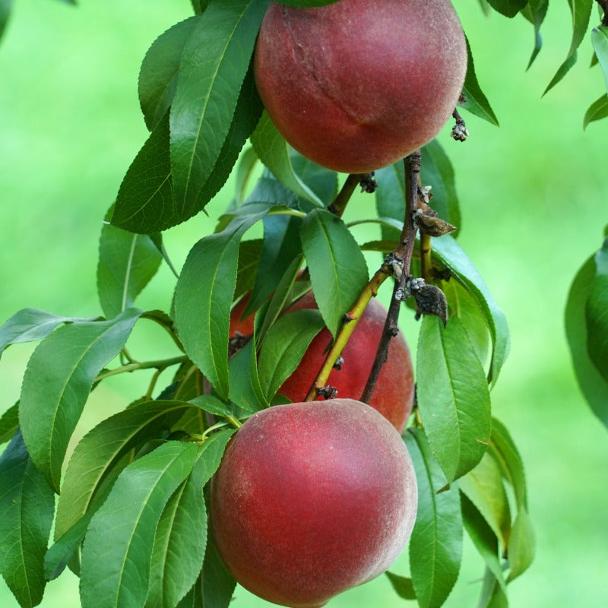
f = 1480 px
* **longest side of the ripe peach seen at column 352, row 365 (inches):** 2.8
